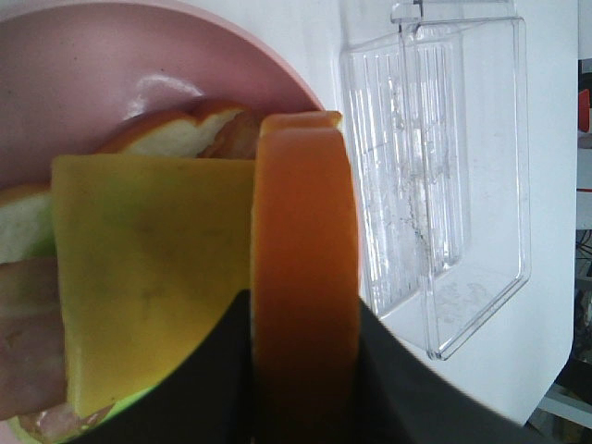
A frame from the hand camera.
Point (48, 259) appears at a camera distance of 13.5 cm.
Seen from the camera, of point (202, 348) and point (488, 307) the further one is point (488, 307).
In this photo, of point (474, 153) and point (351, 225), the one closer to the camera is point (351, 225).
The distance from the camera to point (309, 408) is 8.0 cm.
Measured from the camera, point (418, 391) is 7.2 cm away.
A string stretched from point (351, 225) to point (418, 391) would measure 2.8 cm.
